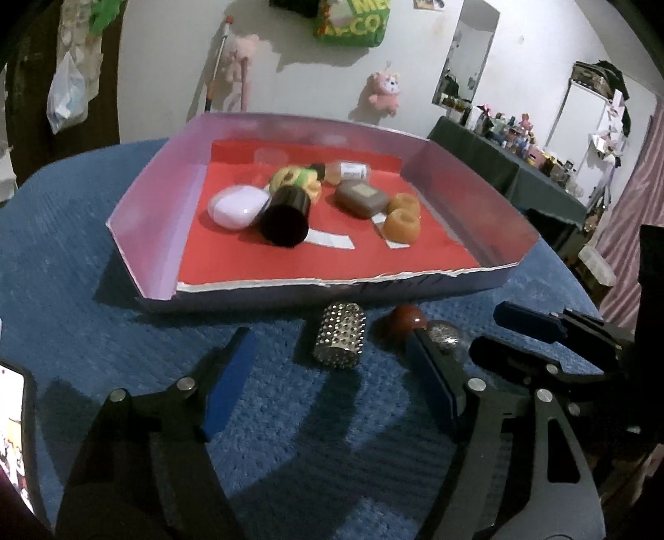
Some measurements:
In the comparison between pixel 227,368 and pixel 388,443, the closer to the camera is pixel 227,368.
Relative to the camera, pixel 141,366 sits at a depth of 106mm.
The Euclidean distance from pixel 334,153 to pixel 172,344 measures 280mm.
